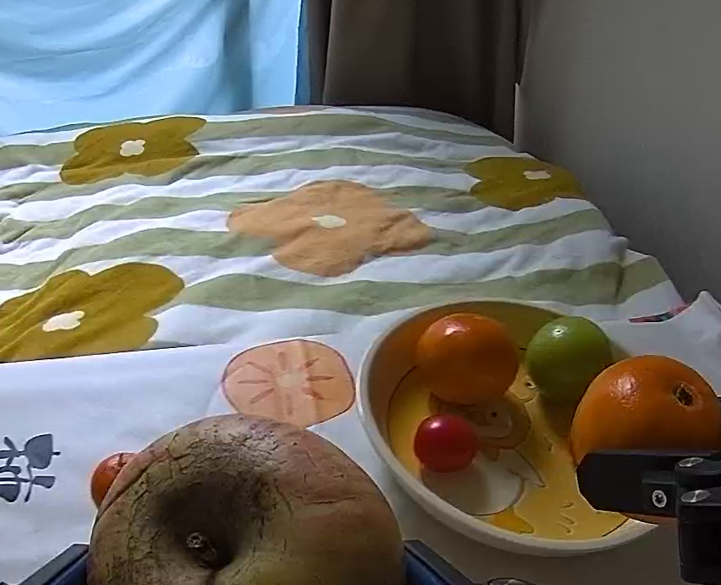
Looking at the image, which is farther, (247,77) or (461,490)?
(247,77)

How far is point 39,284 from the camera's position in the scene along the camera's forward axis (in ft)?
2.628

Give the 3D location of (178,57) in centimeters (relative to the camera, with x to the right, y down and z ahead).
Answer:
(-42.9, -60.9, 150.8)

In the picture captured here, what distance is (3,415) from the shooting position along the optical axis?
1.149 feet

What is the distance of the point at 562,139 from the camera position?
1.399m

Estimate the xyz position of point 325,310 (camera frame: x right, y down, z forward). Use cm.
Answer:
(-4.2, 2.2, 77.5)

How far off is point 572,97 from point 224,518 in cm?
140.3

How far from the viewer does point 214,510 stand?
0.382 feet

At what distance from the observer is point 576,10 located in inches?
48.94

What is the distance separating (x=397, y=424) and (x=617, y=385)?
187mm

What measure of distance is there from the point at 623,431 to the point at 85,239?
0.866 metres

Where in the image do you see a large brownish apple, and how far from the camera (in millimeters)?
(246, 579), 106 millimeters

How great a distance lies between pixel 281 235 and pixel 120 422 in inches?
22.92

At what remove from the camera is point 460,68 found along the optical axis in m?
1.548

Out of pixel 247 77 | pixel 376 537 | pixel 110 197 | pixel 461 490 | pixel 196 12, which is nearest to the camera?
pixel 376 537

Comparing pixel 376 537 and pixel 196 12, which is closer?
pixel 376 537

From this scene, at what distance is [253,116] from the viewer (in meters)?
1.270

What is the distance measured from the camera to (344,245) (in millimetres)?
905

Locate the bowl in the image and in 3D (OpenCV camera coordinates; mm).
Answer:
[375, 415], at (8, 65, 340)
